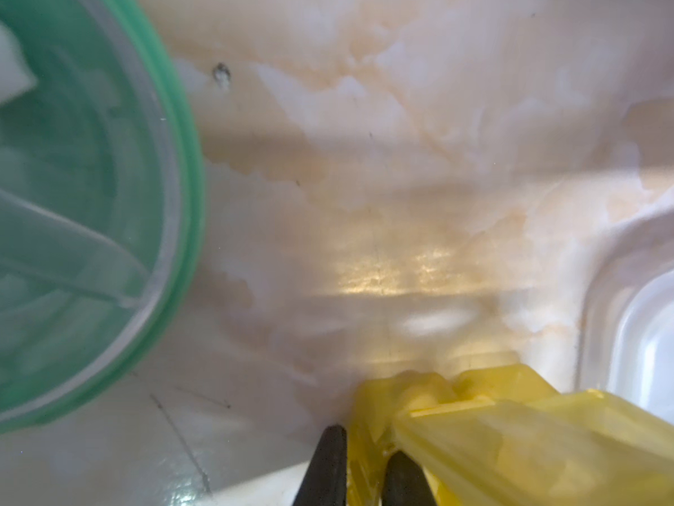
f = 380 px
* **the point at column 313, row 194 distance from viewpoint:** 8 centimeters
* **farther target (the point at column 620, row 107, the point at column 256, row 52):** the point at column 620, row 107
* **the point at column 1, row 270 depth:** 6 centimeters
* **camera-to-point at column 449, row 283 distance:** 9 centimeters
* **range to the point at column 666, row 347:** 10 centimeters
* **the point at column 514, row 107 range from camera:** 8 centimeters
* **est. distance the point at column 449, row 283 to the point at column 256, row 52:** 6 centimeters
